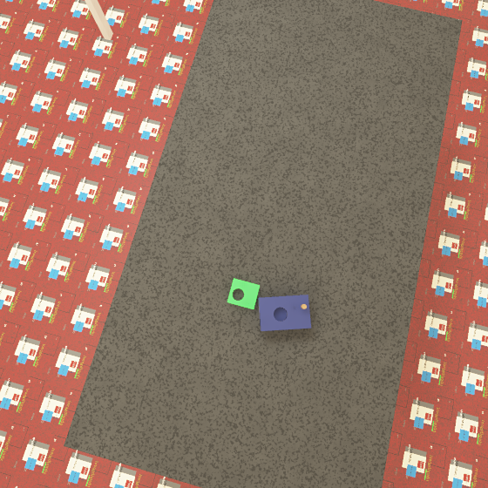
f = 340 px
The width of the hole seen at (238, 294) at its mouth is 3.6 centimeters.
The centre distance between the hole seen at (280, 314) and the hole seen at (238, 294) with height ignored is 13.3 centimeters.
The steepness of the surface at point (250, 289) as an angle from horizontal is 0°.
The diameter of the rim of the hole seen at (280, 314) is 3.9 centimeters.
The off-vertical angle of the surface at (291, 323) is 90°.
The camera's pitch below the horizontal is 79°.
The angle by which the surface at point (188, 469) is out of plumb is 90°.
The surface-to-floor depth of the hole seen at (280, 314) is 1.9 centimeters.
